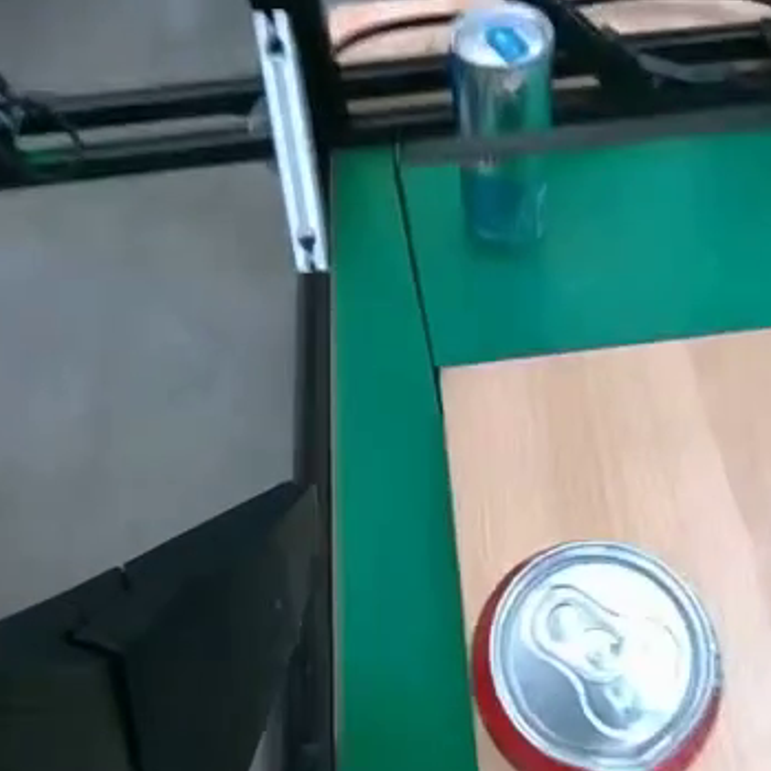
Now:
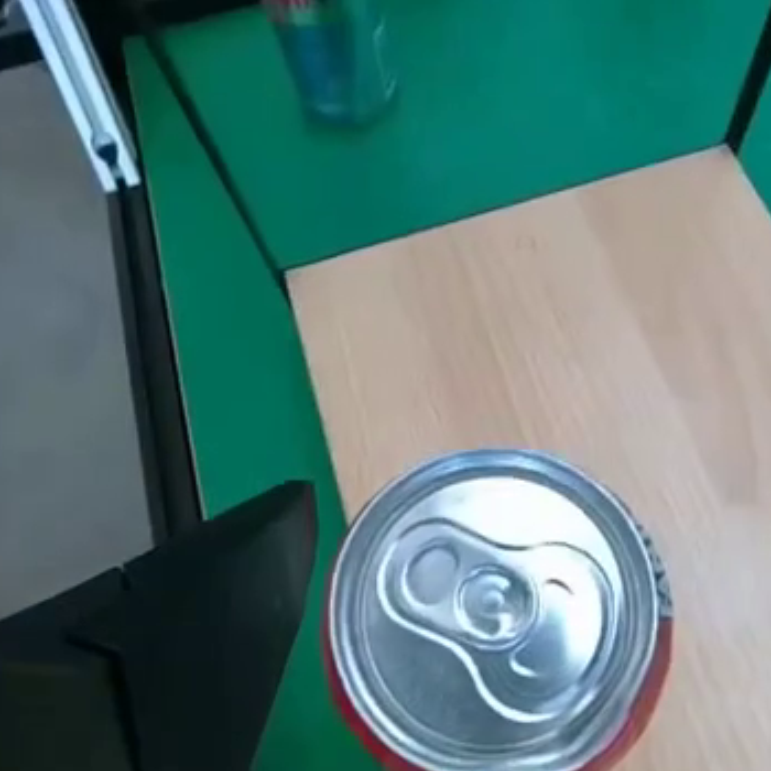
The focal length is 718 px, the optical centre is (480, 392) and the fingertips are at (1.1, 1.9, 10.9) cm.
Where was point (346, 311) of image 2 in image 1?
[486, 409]
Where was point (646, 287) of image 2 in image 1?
[734, 432]
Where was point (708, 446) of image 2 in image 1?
[767, 574]
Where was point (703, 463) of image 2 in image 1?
[759, 587]
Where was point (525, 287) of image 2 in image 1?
[634, 414]
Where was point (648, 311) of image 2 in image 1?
[732, 452]
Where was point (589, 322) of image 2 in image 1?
[681, 451]
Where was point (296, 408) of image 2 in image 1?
[430, 480]
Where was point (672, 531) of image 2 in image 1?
[728, 636]
